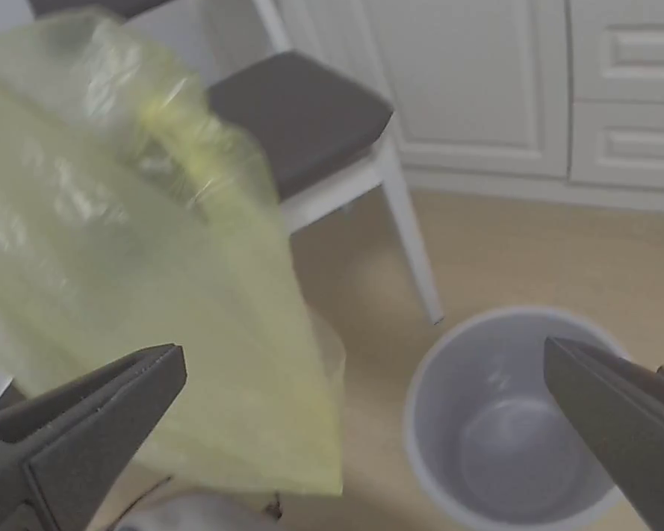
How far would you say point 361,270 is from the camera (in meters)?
0.825

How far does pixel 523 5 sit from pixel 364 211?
0.585 metres

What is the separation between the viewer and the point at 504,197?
79.4cm

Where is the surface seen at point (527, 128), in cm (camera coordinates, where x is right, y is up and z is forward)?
(35.3, 23.1, 61.1)

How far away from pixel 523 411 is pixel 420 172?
1.782ft

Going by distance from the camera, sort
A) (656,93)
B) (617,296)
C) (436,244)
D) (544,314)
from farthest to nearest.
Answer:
(436,244) > (617,296) > (656,93) > (544,314)

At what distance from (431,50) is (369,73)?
14.6 centimetres

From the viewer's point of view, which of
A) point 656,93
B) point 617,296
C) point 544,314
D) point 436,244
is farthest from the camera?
point 436,244

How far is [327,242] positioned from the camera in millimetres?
910

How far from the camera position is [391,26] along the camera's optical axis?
0.570 m

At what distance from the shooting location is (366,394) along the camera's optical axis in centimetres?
66.0

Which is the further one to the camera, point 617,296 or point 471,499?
point 617,296

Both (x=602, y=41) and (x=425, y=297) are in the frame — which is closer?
(x=602, y=41)

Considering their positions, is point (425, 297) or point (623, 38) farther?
point (425, 297)

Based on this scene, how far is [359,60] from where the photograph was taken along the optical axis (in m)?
0.665

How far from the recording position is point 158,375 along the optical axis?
0.091 meters

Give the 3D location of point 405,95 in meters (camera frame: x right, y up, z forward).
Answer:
(0.142, 0.322, 0.685)

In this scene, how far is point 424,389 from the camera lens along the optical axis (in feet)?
1.349

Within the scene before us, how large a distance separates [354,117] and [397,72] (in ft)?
1.145

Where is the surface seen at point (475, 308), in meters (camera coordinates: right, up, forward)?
(0.254, -0.084, 0.682)

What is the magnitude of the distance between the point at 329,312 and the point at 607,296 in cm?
51.3

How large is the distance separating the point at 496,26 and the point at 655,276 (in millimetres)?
514

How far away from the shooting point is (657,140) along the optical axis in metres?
0.493
